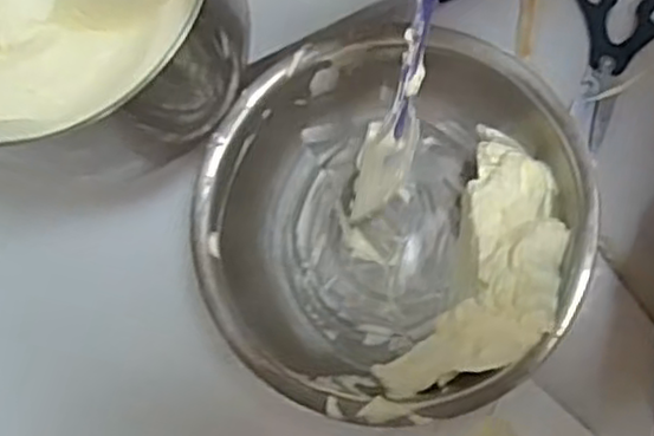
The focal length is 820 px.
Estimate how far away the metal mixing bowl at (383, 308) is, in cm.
58.0
